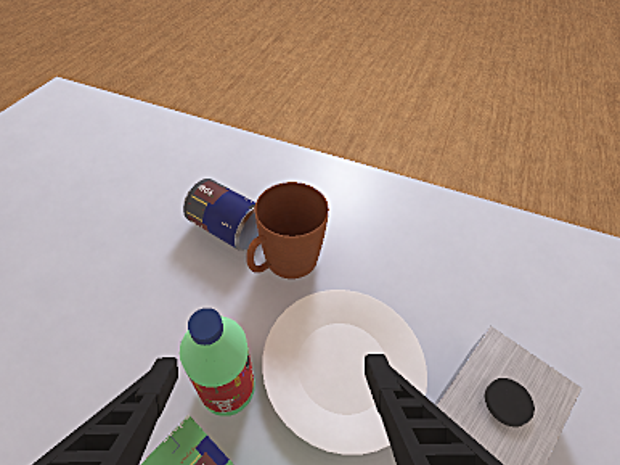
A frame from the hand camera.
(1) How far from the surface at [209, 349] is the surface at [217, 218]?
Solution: 0.25 m.
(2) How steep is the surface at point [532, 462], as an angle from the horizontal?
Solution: 0°.
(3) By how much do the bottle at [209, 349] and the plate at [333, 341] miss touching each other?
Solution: 0.01 m.
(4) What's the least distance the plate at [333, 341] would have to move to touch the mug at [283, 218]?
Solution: 0.04 m.
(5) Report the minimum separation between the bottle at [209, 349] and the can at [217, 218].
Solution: 0.15 m.
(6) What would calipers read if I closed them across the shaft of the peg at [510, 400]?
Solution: 0.04 m.
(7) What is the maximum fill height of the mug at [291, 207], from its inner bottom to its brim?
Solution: 0.11 m.
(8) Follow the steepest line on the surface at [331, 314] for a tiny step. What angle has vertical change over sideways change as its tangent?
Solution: 21°.
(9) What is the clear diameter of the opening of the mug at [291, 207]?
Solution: 0.09 m.
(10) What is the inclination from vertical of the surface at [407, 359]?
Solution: 71°.
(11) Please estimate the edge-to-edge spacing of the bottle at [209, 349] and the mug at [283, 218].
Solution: 0.10 m.
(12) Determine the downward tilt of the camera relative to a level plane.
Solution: 52°.
